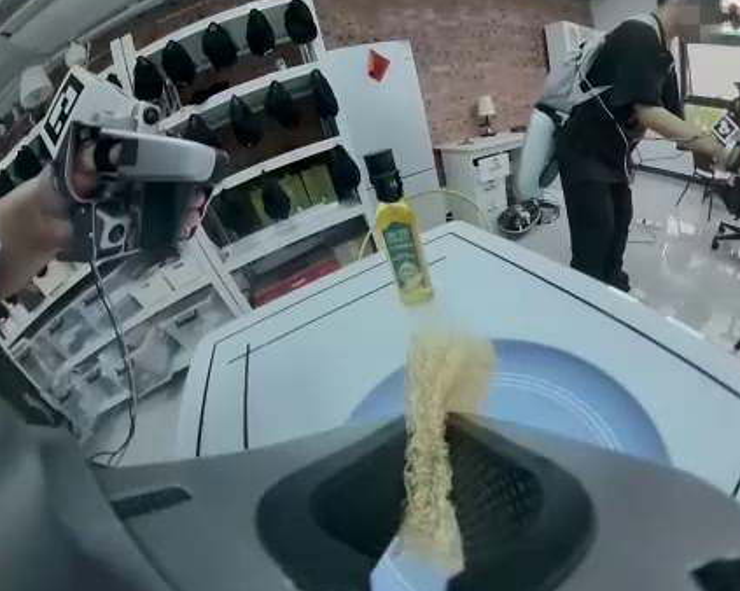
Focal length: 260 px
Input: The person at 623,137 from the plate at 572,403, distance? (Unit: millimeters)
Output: 1009 mm
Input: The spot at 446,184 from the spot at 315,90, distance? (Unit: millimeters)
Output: 1432 mm
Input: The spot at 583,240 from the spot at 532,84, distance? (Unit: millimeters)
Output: 2605 mm
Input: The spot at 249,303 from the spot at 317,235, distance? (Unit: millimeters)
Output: 775 mm
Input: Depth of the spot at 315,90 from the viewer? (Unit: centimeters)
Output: 120 cm
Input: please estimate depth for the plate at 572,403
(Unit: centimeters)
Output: 17 cm
